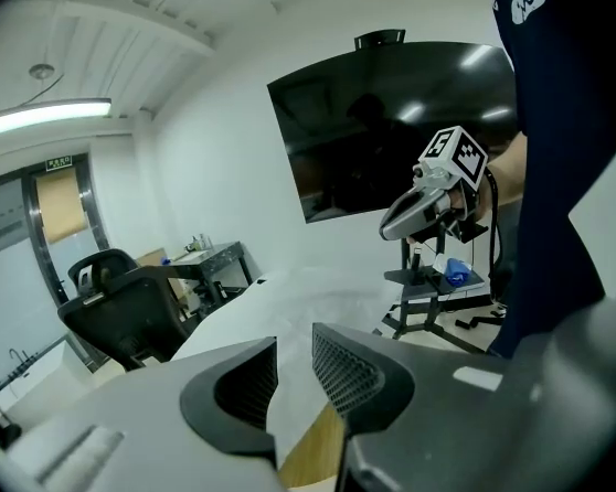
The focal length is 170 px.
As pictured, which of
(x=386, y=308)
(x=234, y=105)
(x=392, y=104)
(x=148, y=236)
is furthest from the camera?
(x=148, y=236)

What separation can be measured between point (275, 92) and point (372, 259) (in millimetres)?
1198

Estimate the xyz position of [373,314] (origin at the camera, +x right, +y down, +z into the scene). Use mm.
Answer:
(159, 165, 373)

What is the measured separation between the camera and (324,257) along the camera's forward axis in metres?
1.34

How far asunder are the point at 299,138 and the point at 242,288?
1.51 meters

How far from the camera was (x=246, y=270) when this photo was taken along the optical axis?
165.6 centimetres

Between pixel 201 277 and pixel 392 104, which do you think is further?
pixel 201 277

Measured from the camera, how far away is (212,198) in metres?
1.48

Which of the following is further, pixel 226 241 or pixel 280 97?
pixel 226 241

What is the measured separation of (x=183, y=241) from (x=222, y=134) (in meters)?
1.45

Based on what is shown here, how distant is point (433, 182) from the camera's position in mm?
208

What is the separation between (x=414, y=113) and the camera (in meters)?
0.49

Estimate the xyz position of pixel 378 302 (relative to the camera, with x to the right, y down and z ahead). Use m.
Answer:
(0.181, 0.145, 0.404)

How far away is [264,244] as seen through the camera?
4.861 feet

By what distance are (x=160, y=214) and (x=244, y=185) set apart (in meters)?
1.41

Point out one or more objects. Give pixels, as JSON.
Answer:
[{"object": "cloth", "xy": [268, 311]}]

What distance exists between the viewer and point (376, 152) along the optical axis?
1.975 feet

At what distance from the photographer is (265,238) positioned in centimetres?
145.6
